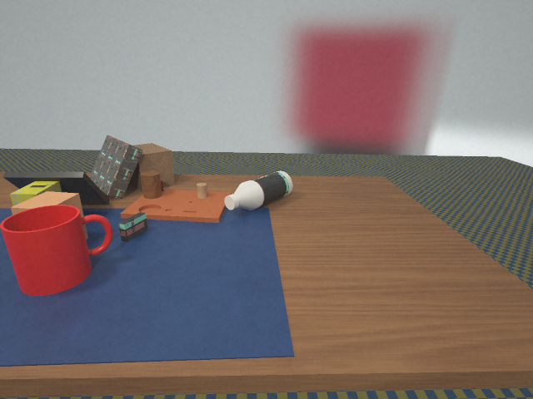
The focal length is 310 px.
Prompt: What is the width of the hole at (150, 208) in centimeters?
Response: 4.4

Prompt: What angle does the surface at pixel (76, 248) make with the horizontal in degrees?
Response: 90

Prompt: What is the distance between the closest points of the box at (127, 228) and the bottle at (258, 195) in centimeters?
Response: 15.3

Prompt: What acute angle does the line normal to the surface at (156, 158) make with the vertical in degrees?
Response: 90

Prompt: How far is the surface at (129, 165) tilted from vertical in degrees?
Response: 0

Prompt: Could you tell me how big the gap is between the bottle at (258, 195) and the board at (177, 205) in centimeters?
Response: 1.3

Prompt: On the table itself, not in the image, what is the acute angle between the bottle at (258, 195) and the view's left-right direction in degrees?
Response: 49

